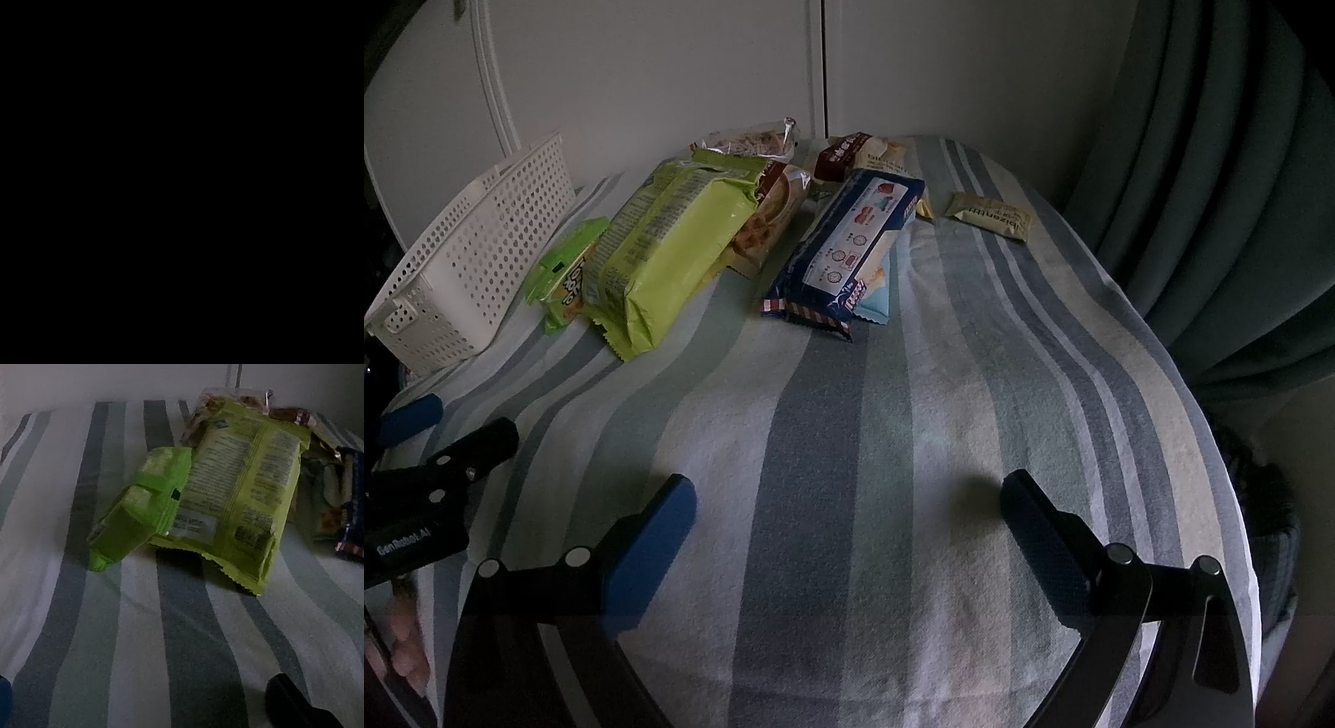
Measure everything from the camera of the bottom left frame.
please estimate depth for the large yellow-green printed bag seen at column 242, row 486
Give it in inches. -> Around 7.0 in.
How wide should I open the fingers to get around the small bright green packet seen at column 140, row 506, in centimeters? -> Around 3.3 cm, I'd say.
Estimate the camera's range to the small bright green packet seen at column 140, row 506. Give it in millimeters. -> 164 mm from the camera.
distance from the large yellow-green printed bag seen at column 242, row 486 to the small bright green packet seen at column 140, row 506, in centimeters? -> 6.8 cm
